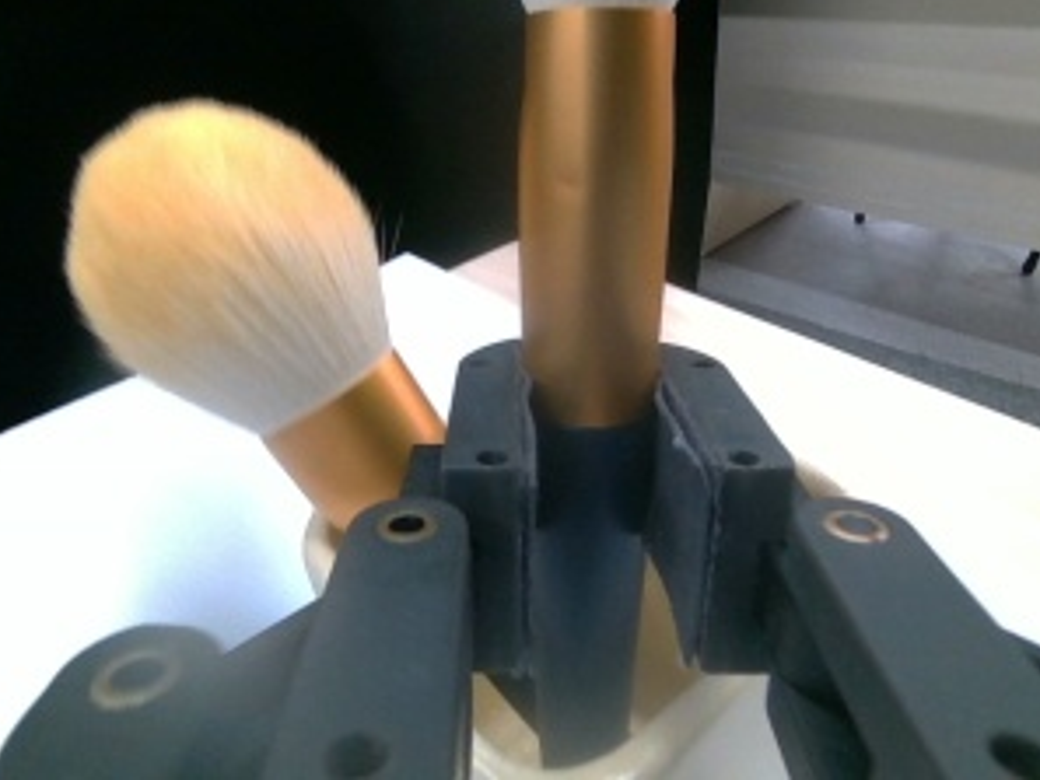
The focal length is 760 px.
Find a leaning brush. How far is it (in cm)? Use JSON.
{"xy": [232, 292], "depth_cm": 10.7}
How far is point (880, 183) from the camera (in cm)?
135.1
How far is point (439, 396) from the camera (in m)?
0.36
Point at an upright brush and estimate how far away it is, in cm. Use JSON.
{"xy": [590, 204], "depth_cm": 6.9}
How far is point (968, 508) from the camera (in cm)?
27.6
